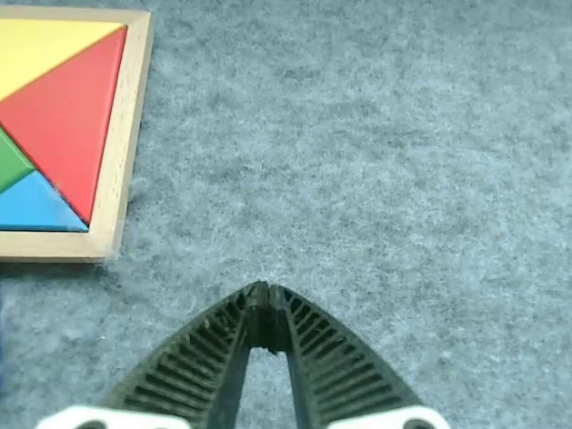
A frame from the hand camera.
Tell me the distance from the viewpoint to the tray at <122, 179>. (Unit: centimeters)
16.5 centimeters
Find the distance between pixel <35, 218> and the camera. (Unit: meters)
0.156 meters
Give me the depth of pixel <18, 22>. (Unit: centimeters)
19.0 centimeters
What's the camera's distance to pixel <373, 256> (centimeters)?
16.4 centimeters
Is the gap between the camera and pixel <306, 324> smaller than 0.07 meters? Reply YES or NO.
NO
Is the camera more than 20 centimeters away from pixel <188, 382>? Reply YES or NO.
NO
